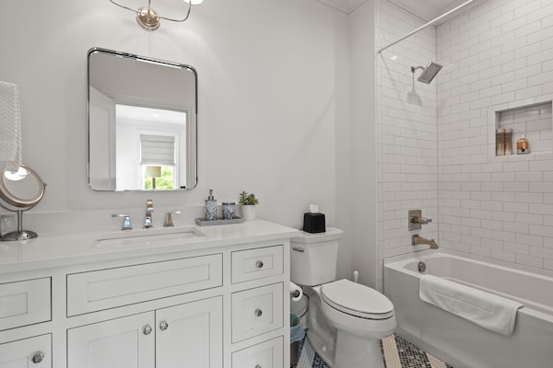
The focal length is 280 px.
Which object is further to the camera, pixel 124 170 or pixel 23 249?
pixel 124 170

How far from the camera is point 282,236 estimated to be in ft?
4.80

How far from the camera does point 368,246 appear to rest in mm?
2293

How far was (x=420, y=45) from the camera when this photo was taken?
2582mm

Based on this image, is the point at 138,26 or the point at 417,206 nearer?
the point at 138,26

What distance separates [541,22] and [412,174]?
4.61 feet

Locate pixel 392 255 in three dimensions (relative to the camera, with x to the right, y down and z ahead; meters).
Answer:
(0.98, 0.61, 2.31)

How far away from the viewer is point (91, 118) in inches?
61.6

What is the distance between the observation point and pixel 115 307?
3.62 ft

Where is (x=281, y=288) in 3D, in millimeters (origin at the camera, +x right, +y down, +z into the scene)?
(28, 571, 1498)

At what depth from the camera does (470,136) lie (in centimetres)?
243

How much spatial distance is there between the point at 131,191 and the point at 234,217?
0.64 meters

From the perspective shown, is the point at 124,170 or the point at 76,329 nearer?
the point at 76,329

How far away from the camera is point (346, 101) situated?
2496mm

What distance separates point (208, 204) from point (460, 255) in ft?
7.60

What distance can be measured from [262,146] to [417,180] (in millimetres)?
1505

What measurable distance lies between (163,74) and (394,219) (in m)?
2.06

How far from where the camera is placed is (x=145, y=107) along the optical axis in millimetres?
1695

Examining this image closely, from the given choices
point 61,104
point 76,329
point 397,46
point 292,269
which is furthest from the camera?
point 397,46

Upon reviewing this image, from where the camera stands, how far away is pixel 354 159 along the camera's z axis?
2461 mm

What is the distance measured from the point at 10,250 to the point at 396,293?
7.65 feet

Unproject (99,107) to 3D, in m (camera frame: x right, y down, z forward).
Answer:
(-1.00, -0.43, 1.58)

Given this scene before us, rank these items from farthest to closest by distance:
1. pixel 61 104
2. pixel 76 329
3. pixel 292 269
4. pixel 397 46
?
1. pixel 397 46
2. pixel 292 269
3. pixel 61 104
4. pixel 76 329
